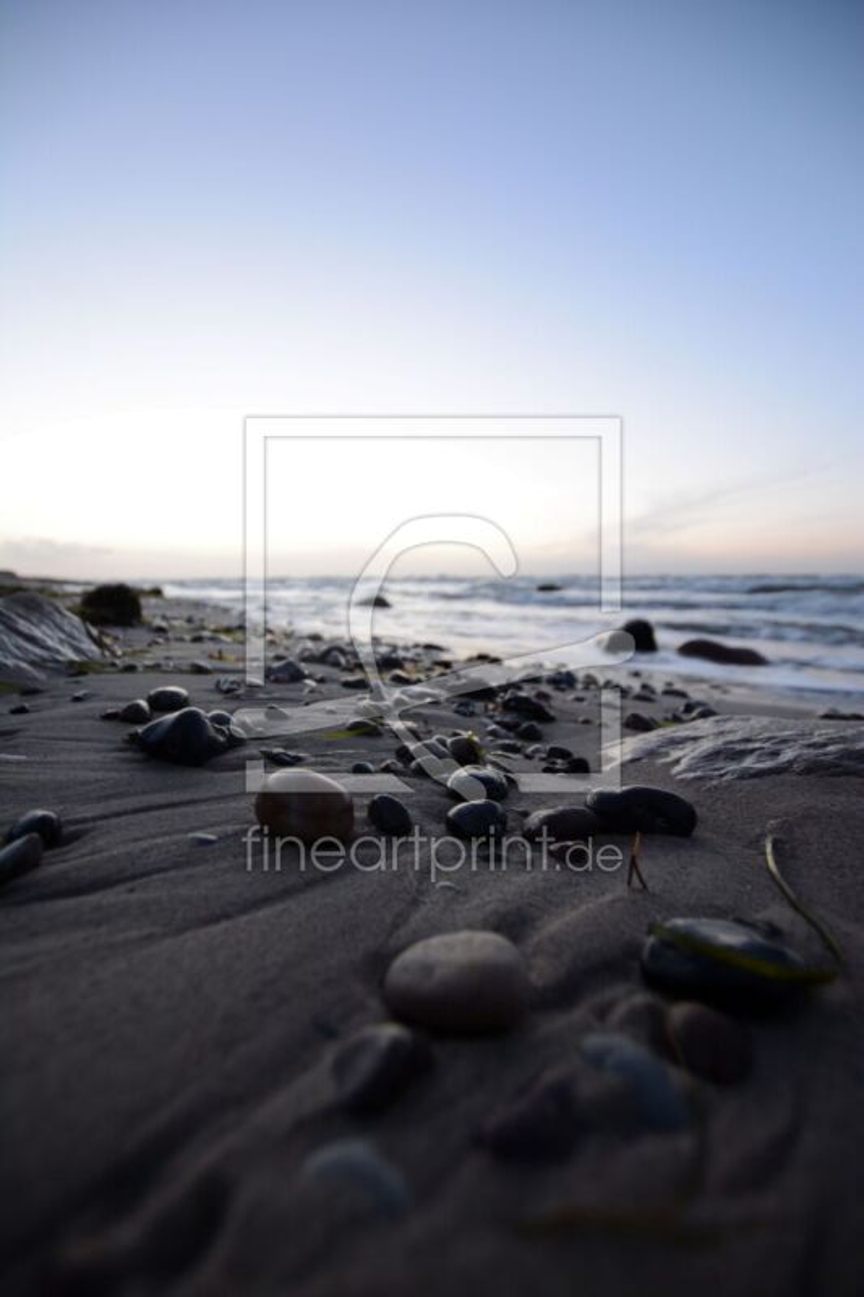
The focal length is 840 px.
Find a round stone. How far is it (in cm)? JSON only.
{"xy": [459, 983], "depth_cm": 33.2}
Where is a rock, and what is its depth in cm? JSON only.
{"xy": [725, 965], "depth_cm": 34.2}
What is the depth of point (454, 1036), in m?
0.322
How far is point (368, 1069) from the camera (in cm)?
29.7
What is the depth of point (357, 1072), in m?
0.297
